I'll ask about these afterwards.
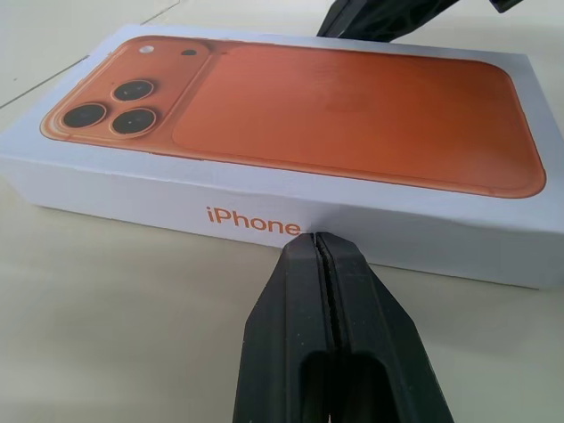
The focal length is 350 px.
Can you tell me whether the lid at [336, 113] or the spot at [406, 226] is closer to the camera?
The spot at [406, 226]
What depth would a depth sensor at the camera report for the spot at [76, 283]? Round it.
0.11 m
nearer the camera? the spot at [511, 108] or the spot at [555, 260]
The spot at [555, 260]
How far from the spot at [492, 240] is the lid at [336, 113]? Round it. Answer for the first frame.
0.06 m
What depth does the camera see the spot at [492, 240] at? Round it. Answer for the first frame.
0.09 m
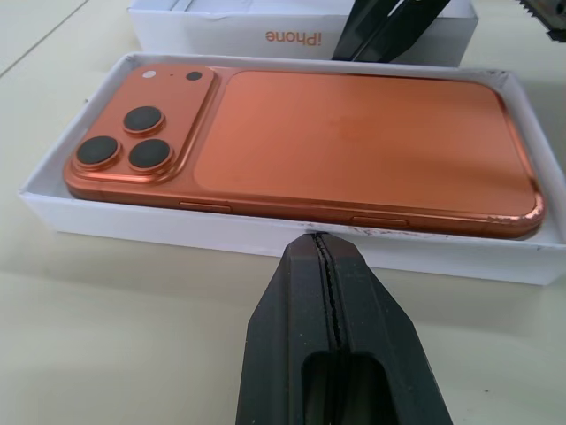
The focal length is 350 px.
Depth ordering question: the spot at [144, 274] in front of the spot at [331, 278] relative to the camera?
No
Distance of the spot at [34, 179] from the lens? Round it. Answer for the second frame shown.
0.11 m
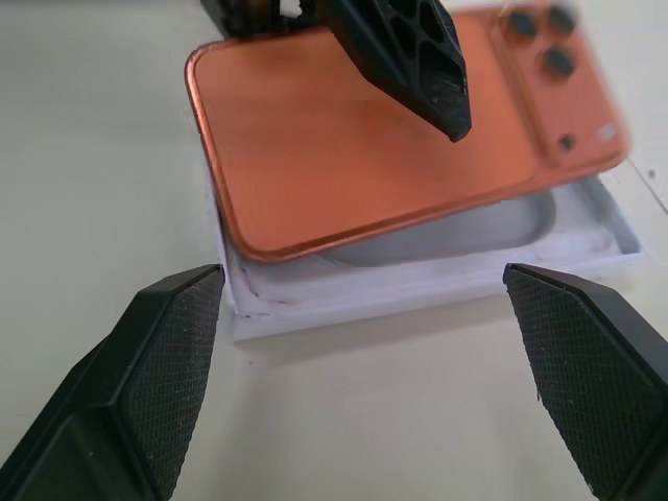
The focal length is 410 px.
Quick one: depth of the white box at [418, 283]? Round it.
0.16 m
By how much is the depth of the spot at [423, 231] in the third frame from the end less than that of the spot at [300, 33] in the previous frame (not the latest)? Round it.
0.08 m
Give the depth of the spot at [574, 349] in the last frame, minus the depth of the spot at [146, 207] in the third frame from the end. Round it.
-0.04 m
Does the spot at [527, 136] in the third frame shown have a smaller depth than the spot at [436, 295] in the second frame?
No
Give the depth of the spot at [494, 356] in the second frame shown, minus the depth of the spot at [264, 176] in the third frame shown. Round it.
-0.03 m
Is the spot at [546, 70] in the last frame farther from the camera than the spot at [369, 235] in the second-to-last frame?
Yes
